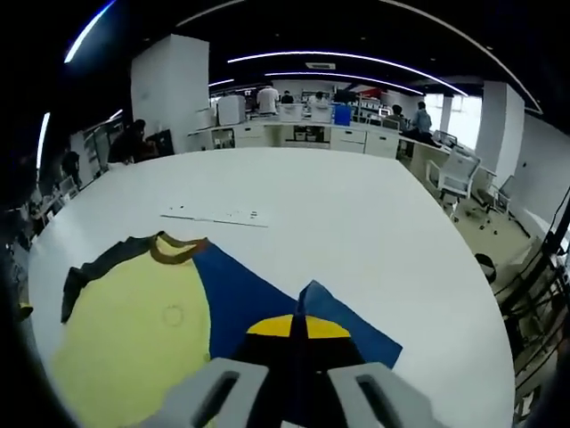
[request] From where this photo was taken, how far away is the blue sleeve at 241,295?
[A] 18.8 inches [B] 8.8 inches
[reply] B
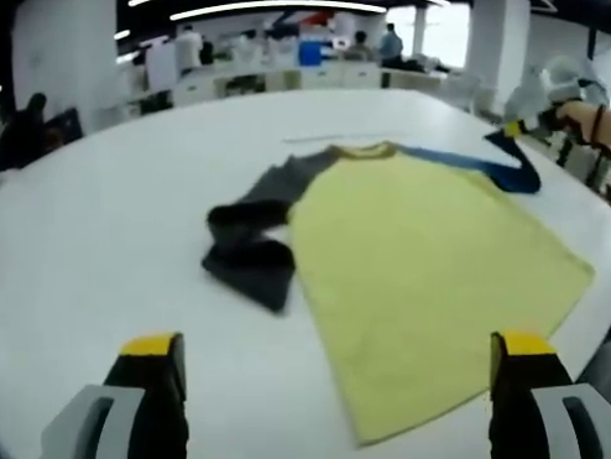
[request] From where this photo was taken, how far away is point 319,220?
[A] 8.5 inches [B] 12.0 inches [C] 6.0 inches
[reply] B
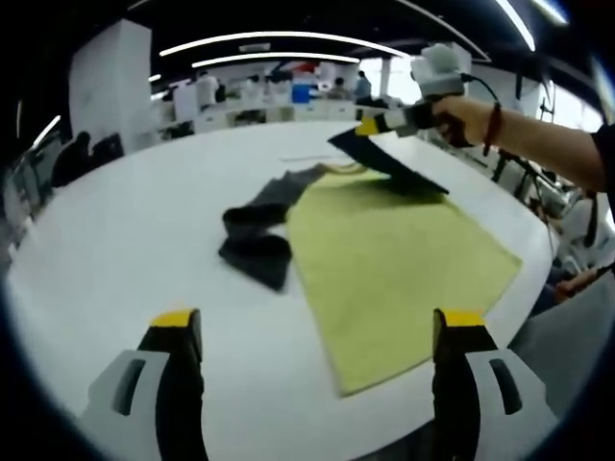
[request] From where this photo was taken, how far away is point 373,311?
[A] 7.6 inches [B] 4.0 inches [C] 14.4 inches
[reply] A
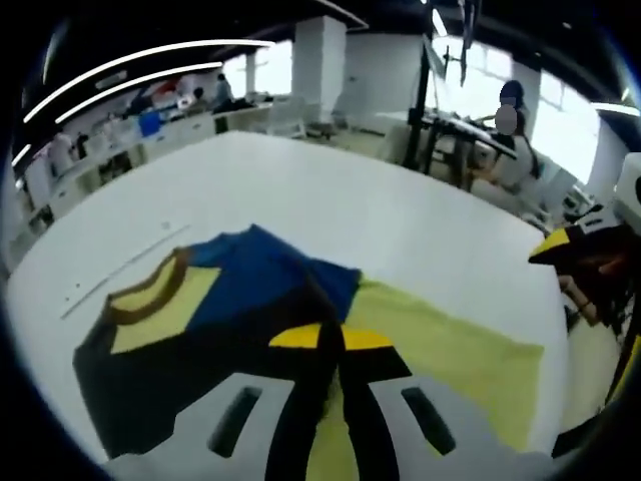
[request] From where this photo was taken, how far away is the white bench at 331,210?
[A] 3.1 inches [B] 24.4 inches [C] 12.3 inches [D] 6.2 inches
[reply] C
